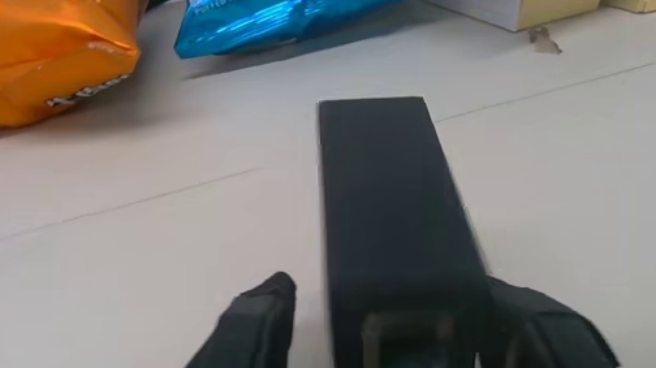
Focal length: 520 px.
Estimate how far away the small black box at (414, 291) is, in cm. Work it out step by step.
Actual size ≈ 2.3 cm
Edge pixels: (329, 298), (490, 286)
Size in the image = sqrt((490 - 329)^2 + (298 - 286)^2) = 161 px
Distance = focal length * actual size / size in the image = 520 * 2.3 / 161 = 7.4 cm
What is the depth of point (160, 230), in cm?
16.7
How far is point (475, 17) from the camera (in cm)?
29.5
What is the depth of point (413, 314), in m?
0.07
